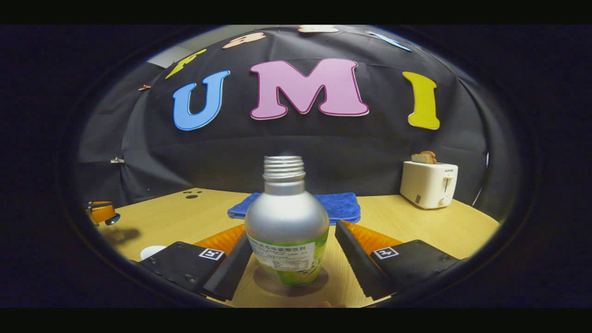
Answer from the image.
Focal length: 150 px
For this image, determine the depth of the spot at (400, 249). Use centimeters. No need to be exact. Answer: about 7 cm
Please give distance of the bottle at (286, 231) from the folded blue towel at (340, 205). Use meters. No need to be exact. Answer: about 0.33 m
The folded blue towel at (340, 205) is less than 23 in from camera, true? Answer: yep
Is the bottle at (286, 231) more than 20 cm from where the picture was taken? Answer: nope
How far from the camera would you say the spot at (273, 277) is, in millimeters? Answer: about 121 mm
